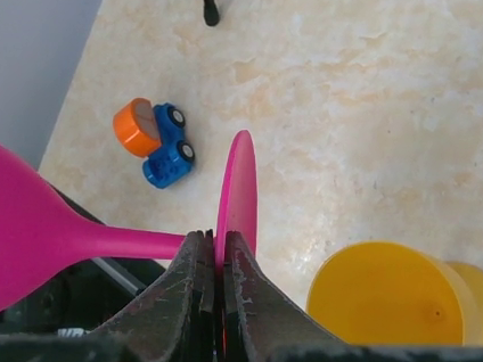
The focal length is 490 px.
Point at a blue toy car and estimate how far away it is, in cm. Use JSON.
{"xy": [148, 129], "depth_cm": 54.9}
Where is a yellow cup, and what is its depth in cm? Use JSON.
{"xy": [390, 297], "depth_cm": 26.1}
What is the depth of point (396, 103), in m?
0.440
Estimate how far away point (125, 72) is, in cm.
68.2
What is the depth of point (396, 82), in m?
0.444
